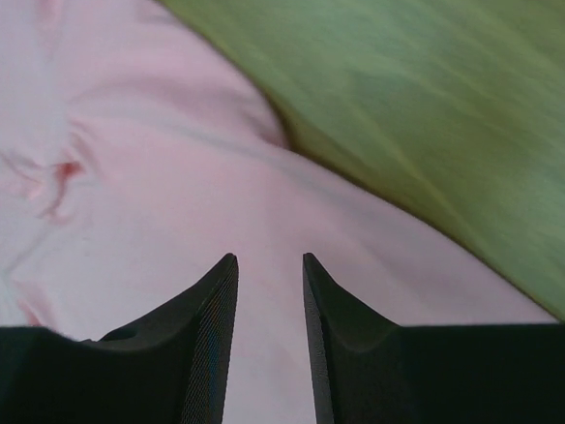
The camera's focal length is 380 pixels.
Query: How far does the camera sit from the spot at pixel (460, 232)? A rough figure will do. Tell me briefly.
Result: 7 in.
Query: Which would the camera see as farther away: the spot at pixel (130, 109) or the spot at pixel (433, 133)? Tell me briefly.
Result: The spot at pixel (130, 109) is further.
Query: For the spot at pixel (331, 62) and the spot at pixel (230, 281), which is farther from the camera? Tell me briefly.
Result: Looks like the spot at pixel (331, 62).
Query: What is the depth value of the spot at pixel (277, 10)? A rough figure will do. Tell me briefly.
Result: That's 7 in.
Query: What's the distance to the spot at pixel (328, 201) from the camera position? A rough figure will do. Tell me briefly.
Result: Approximately 7 in.
